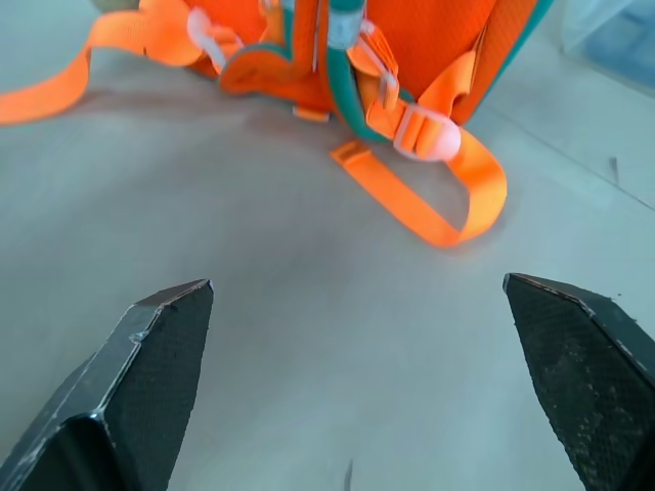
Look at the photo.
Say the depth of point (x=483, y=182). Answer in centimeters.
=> Looks like 22.9 centimeters.
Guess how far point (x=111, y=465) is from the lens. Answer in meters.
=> Somewhere near 0.060 meters.
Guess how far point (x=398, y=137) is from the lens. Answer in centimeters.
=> Looks like 23.2 centimeters.
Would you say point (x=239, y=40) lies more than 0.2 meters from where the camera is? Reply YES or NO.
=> YES
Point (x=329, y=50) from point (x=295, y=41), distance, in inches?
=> roughly 1.0 inches
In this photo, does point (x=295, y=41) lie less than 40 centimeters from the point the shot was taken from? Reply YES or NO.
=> YES
